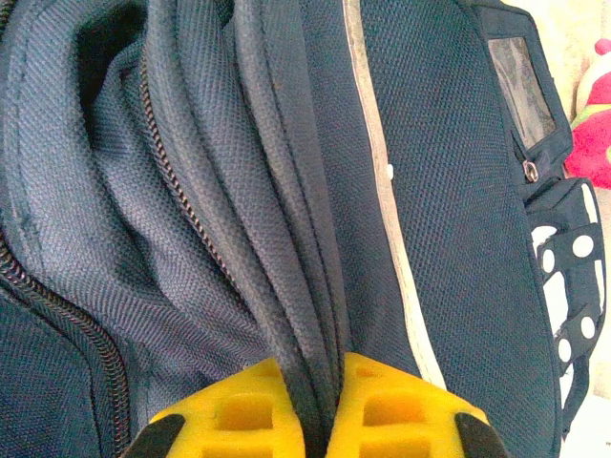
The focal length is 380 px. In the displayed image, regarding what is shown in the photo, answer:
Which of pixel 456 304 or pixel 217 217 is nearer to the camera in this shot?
pixel 217 217

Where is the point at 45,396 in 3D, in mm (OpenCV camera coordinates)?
(-76, 48, 109)

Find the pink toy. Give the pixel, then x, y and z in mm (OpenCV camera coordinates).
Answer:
[592, 123], at (324, -124, 419)

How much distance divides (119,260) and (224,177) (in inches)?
1.56

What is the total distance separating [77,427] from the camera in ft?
0.368

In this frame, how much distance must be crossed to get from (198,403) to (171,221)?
3.9cm

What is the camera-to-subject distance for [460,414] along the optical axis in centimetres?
6.4

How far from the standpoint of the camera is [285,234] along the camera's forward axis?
0.234 ft

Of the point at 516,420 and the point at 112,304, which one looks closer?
the point at 112,304

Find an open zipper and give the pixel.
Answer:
[182, 200]

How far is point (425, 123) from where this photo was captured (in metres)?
0.134

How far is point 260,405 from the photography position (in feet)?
0.233

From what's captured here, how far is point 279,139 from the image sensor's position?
0.236 ft

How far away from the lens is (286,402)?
2.68 inches

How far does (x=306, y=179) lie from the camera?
0.076m

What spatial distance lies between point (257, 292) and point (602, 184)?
0.530 meters

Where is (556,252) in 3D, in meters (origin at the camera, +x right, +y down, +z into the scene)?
(0.151, 0.012, 0.225)

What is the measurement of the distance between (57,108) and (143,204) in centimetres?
3.2

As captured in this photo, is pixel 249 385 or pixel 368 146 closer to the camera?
pixel 249 385
